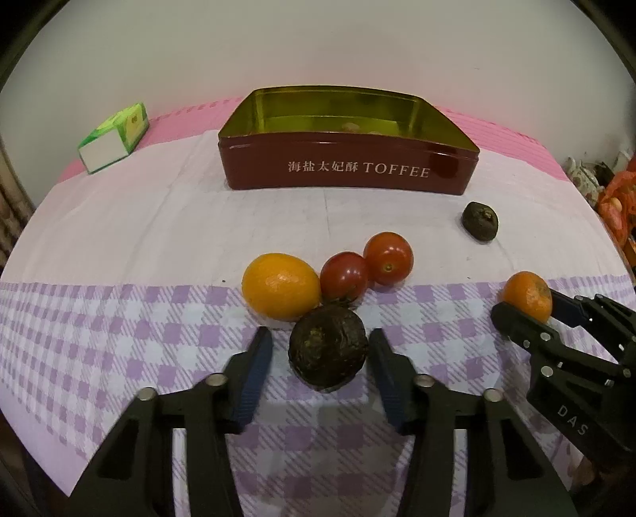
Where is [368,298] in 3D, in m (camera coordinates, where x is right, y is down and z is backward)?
(0.029, 0.017, -0.139)

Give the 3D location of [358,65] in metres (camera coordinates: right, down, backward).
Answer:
(0.072, -0.366, -0.323)

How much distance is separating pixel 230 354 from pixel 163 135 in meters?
0.375

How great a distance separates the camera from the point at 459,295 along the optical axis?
5.56 inches

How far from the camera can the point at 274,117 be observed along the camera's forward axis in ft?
0.956

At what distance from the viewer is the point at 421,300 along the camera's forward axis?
0.139 meters

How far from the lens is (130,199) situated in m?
0.197

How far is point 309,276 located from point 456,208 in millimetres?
159

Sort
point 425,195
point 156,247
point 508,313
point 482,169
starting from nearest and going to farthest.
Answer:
point 508,313, point 156,247, point 425,195, point 482,169

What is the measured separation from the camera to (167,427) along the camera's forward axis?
0.194 ft

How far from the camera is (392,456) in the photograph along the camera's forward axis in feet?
0.287

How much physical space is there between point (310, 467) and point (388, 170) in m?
0.209

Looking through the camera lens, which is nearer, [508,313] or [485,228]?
[508,313]

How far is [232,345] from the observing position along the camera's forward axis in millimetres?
121

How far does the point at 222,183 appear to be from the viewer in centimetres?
20.3

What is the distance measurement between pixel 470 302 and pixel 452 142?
18.3 centimetres

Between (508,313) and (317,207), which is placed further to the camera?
(317,207)

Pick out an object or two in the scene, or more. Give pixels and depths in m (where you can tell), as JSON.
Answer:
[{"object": "yellow-orange citrus", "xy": [281, 286], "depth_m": 0.111}, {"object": "dark wrinkled fruit", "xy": [327, 352], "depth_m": 0.098}, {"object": "green tissue pack", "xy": [115, 137]}]
